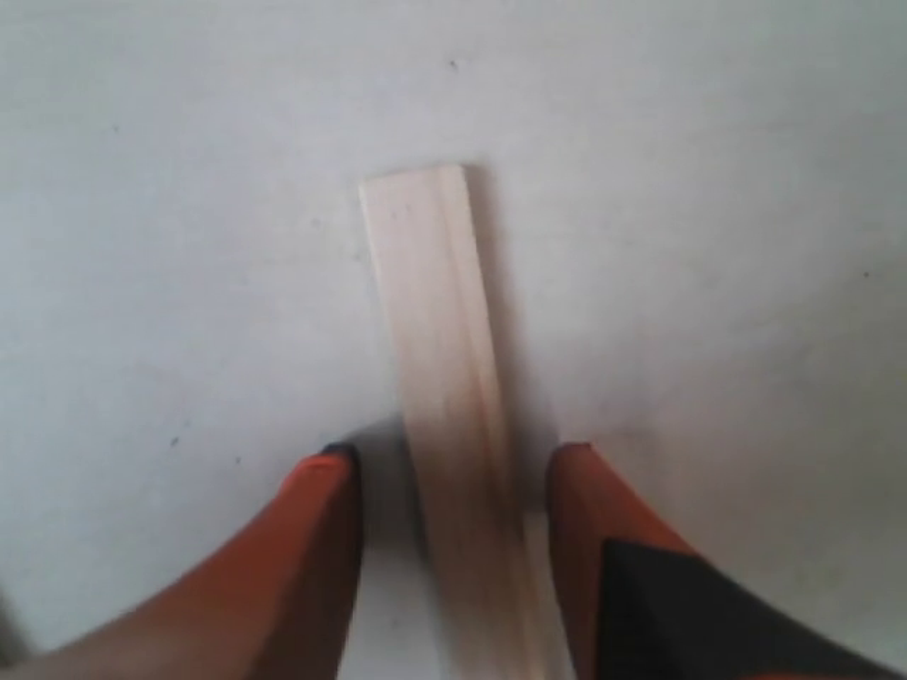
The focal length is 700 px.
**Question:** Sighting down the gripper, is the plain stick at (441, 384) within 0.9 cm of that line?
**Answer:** no

